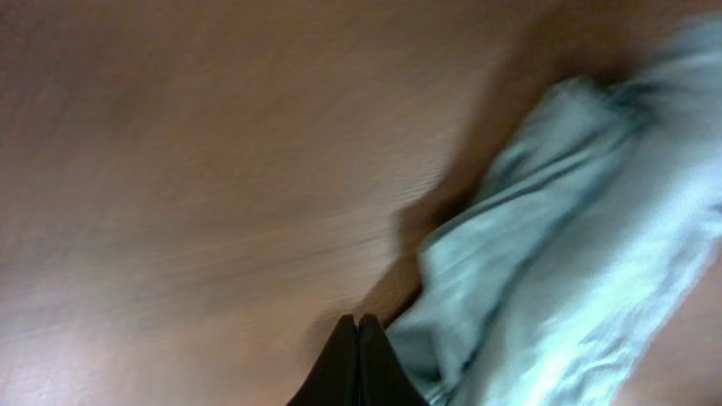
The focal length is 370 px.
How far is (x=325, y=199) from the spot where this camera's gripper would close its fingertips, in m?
0.073

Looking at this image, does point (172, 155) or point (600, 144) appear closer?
point (172, 155)

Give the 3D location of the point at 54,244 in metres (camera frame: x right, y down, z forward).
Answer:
(-0.111, 0.014, 0.131)

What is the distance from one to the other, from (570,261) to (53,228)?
0.215 metres

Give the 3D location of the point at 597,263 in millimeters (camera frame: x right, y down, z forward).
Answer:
(110, 28, 170)

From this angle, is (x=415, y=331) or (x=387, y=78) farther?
(x=415, y=331)

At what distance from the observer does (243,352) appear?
0.168 m

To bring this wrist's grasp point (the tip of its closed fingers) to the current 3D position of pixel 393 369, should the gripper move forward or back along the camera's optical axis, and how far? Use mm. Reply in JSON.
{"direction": "back", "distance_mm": 30}

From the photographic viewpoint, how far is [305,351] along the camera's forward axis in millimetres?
178

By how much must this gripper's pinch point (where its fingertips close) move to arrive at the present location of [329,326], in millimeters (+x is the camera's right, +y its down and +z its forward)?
(-15, 26, 83)

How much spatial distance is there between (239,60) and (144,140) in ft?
0.144

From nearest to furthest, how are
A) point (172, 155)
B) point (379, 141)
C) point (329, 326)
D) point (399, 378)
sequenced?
point (399, 378)
point (172, 155)
point (379, 141)
point (329, 326)

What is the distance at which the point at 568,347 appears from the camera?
0.180m

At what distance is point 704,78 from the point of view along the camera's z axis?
165 millimetres

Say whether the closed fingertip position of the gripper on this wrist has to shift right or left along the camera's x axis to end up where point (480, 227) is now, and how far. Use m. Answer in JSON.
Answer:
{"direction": "right", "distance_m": 0.058}

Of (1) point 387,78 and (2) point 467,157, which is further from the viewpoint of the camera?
(2) point 467,157

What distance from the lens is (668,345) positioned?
280mm

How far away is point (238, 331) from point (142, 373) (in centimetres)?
4.3

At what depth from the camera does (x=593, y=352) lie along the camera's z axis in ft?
0.680

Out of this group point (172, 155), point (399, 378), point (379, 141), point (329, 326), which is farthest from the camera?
point (329, 326)

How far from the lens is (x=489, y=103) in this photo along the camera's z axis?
6.51 inches

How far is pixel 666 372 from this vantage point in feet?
0.959

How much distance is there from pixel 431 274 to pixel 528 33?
118 mm

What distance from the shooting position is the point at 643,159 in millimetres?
170

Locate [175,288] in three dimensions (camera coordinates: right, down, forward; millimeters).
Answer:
(-76, 34, 149)

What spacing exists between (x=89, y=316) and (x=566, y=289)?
206mm

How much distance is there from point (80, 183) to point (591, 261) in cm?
21.4
